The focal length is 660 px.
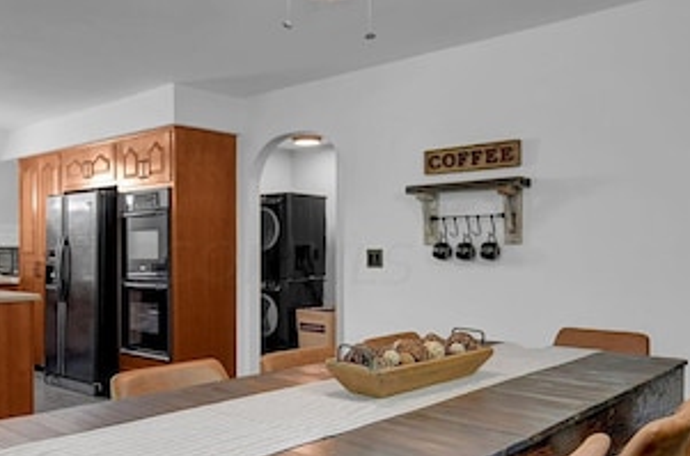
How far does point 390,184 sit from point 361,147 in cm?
35

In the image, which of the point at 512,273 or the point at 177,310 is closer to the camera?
the point at 512,273

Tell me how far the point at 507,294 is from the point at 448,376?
1.95 meters

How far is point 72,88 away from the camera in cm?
479

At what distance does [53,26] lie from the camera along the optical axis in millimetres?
3502

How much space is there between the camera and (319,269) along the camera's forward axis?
624cm

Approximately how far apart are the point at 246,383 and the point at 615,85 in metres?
2.61

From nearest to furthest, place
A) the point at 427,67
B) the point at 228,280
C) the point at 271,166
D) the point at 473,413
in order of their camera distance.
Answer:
the point at 473,413 < the point at 427,67 < the point at 228,280 < the point at 271,166

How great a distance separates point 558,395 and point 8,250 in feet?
20.5

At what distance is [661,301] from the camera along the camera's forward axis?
337cm

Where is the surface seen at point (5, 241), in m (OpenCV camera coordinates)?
(-3.71, 0.15, 6.78)

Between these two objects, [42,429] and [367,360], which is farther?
[367,360]

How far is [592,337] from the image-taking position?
9.81ft

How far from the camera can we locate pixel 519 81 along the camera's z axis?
12.7ft

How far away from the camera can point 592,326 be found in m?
3.58

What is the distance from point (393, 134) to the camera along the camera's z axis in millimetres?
4326

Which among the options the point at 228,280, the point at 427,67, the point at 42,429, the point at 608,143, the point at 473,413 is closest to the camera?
the point at 42,429

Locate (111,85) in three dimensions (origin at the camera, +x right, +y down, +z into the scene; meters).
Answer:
(-1.75, -1.05, 4.77)

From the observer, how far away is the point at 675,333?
3.33m

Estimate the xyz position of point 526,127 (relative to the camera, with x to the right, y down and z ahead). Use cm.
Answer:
(97, -54, 381)

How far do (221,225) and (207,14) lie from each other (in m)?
1.99

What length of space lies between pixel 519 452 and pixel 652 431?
9.8 inches
